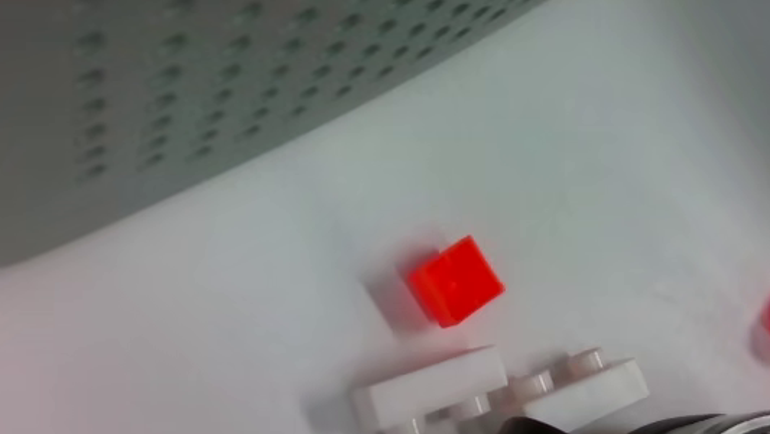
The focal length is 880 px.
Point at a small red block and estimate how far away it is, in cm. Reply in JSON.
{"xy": [455, 282], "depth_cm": 20.6}
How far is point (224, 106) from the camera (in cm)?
14.6
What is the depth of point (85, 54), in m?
0.096
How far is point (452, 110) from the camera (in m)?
0.228
